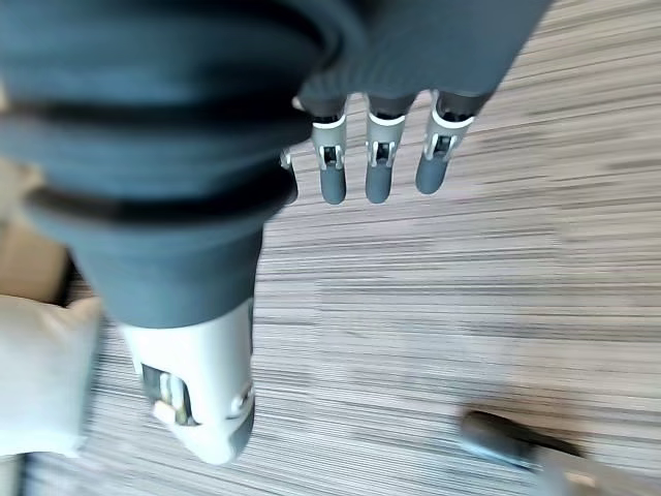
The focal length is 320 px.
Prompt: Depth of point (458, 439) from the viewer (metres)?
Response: About 0.54 metres.

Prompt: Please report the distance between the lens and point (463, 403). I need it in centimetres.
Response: About 54 centimetres.

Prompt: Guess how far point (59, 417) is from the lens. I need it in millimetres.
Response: About 812 millimetres.

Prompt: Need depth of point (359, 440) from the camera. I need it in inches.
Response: About 23 inches.

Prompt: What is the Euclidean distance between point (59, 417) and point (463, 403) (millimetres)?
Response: About 944 millimetres.

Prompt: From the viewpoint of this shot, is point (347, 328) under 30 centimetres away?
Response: No.

